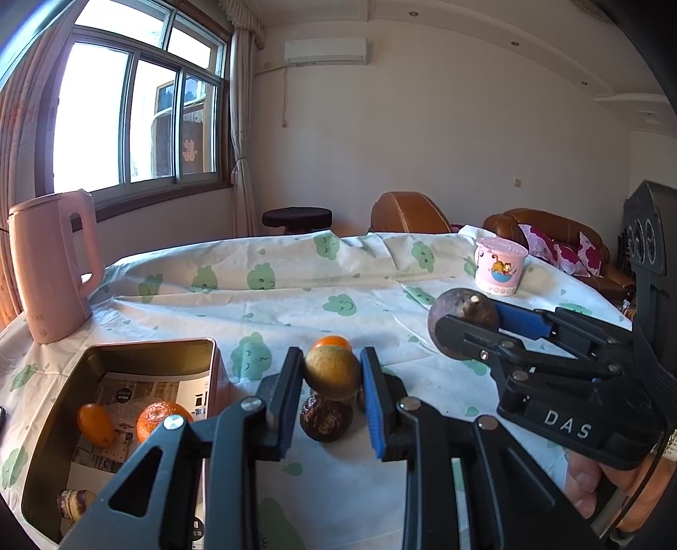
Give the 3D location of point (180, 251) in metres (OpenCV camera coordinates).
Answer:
(-0.256, -0.065, 0.382)

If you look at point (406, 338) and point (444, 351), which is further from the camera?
point (406, 338)

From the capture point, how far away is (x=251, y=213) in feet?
7.352

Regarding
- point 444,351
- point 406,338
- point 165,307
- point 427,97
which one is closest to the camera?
point 444,351

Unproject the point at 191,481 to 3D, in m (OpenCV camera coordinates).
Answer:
(-0.040, 0.055, 0.051)

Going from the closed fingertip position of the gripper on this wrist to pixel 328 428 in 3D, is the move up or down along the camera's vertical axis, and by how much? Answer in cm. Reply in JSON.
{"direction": "down", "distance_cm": 6.1}

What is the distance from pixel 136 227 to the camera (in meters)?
1.078

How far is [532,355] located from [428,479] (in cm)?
7.7

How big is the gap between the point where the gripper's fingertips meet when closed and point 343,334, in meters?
0.161

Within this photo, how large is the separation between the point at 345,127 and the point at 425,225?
1495 millimetres

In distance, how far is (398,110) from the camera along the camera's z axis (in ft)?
6.456

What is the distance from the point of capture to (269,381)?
9.3cm

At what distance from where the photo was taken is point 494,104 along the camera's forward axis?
175.7 cm

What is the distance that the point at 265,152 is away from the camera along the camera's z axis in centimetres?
223.9

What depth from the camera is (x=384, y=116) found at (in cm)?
201.1

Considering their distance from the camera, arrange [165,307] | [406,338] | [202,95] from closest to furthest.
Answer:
1. [406,338]
2. [165,307]
3. [202,95]

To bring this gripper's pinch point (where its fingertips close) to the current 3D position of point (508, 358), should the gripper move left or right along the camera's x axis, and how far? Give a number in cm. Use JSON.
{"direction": "right", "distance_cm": 7.8}

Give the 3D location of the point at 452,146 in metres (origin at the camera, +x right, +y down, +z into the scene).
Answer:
(1.193, -1.403, 2.050)

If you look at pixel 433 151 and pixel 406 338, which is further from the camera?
pixel 433 151

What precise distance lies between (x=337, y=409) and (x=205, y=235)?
1962 mm

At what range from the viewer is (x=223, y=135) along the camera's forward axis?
185.5 centimetres

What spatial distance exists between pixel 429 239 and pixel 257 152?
2.360 metres

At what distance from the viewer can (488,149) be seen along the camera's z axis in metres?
1.989

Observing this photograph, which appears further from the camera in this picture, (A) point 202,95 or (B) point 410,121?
(B) point 410,121

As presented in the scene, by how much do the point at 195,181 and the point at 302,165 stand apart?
1.047 meters

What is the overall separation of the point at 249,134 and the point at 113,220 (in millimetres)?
1588

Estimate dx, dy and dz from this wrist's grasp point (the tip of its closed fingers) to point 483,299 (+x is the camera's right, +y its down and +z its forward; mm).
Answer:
(94, -29, 8)
